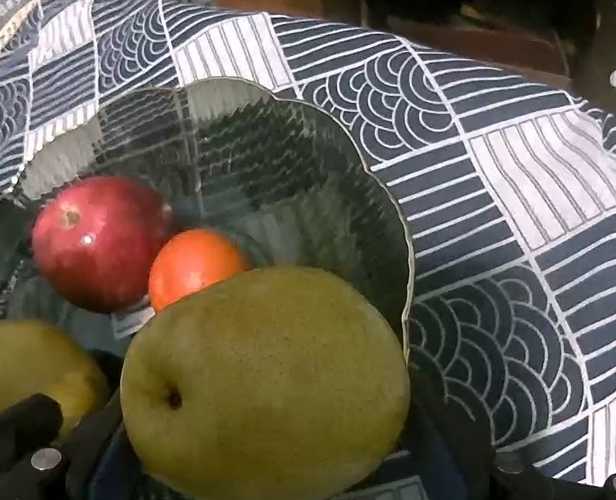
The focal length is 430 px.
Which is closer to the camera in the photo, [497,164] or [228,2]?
[497,164]

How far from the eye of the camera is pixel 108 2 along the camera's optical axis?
1.033 ft

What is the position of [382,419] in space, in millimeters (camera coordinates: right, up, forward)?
(16, -36, 87)

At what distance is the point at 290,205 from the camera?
221 mm

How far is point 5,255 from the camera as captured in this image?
0.766 feet

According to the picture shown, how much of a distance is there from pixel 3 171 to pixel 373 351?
33.7 cm

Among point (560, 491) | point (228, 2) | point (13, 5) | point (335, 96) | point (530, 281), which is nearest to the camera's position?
point (560, 491)

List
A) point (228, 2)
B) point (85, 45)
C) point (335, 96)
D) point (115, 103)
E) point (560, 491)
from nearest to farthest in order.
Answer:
point (560, 491)
point (335, 96)
point (115, 103)
point (85, 45)
point (228, 2)

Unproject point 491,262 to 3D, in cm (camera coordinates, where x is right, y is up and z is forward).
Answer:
(8.1, -0.5, 17.8)

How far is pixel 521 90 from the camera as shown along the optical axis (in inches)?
8.18

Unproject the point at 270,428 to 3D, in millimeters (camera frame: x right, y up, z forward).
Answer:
(-7, -34, 77)

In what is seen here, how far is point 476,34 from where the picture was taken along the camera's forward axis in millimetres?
561

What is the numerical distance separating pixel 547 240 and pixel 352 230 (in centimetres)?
9.1

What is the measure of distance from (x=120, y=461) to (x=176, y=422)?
1.8 cm

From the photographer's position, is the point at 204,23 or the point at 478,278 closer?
the point at 478,278

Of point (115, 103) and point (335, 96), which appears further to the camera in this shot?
point (115, 103)

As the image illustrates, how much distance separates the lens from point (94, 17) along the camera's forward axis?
314 millimetres

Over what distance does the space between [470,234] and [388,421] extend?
123 mm

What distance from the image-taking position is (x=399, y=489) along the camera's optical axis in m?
0.144

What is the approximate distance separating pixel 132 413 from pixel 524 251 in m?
0.166

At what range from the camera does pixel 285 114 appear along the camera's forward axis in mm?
203

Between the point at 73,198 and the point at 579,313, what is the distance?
229mm

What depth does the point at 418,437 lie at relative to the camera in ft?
0.307
